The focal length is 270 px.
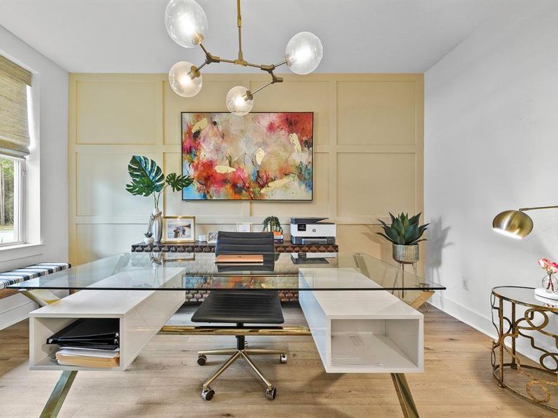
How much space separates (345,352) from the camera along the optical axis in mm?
1309

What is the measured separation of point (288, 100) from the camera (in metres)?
3.42

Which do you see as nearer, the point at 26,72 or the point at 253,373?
the point at 253,373

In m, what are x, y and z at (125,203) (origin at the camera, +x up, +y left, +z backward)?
(0.07, 1.92, -3.46)

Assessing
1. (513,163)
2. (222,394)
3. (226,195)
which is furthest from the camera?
(226,195)

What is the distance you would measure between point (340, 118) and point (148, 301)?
297cm

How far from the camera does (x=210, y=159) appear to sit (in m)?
3.39

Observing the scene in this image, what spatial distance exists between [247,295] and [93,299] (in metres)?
1.00

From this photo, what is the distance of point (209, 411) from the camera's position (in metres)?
1.54

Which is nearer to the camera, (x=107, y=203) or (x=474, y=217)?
(x=474, y=217)

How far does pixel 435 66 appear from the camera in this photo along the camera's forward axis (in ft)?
10.4

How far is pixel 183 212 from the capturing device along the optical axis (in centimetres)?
346

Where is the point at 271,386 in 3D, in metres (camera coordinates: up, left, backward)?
(-1.05, 0.04, -1.62)

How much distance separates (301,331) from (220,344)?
93 centimetres

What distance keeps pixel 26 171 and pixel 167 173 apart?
142 cm

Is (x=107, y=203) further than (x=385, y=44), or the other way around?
(x=107, y=203)

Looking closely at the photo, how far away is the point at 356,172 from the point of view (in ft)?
11.3

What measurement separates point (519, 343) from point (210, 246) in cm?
287

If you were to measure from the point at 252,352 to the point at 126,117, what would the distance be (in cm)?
315

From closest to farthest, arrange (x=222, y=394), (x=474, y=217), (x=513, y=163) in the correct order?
(x=222, y=394) < (x=513, y=163) < (x=474, y=217)

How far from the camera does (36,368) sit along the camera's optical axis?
3.85 feet

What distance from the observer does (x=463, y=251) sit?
2.76 metres

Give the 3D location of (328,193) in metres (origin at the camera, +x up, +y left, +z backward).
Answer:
(0.20, -0.63, -3.45)
